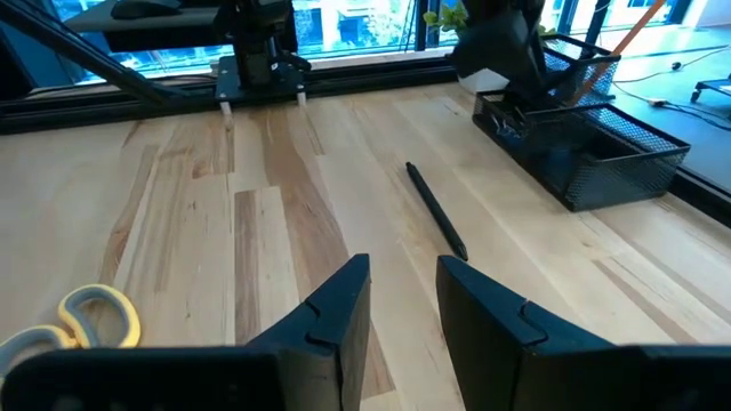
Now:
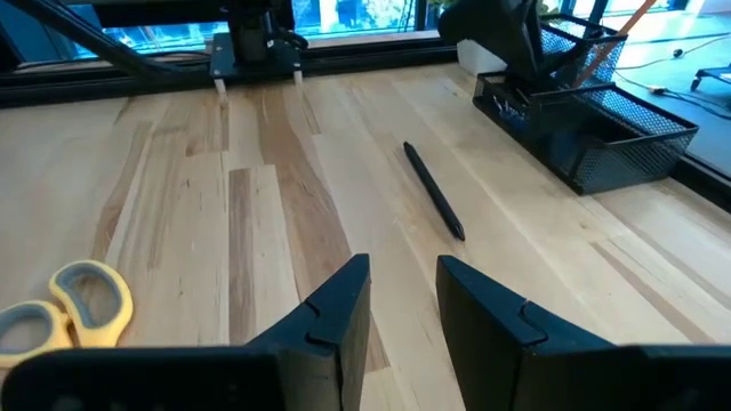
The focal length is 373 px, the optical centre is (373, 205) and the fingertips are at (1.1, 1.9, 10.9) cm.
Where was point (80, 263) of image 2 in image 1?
[89, 287]
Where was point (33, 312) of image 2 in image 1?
[43, 337]
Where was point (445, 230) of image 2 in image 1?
[448, 250]
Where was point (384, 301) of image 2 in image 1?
[388, 320]
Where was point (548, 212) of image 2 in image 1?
[549, 230]
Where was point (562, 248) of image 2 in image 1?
[564, 265]
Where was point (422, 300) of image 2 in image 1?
[425, 321]
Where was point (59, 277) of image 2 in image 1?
[68, 302]
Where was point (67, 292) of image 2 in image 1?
[76, 317]
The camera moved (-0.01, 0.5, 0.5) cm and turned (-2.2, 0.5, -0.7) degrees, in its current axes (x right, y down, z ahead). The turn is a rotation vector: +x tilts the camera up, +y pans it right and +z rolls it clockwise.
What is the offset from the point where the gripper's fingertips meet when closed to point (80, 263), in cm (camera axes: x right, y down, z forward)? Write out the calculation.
Match in image 1: (89, 287)
Lens distortion: small
Without the rotation = (89, 287) rotated by (2.2, -0.5, 0.7) degrees = (85, 269)
Disparity in y = 269 - 263 = 6 px, too small to triangulate
Depth by eye ≈ 24.9 cm
Right of the camera ≈ -19.9 cm
Down from the camera ≈ 3.9 cm
From the fingertips = (right, down, depth) - fingertips = (-19.9, 3.9, 24.9) - (1.1, 1.9, 10.9) = (-21.0, 2.0, 14.0) cm
Between the fingers? no
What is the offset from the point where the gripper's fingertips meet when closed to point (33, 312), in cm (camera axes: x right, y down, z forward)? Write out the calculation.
Match in image 1: (43, 337)
Lens distortion: small
Without the rotation = (43, 337) rotated by (2.2, -0.5, 0.7) degrees = (40, 318)
Disparity in x = 40 - 33 = 7 px, too small to triangulate
Depth by eye ≈ 22.6 cm
Right of the camera ≈ -20.9 cm
Down from the camera ≈ 6.6 cm
From the fingertips = (right, down, depth) - fingertips = (-20.9, 6.6, 22.6) - (1.1, 1.9, 10.9) = (-22.0, 4.7, 11.7) cm
Between the fingers? no
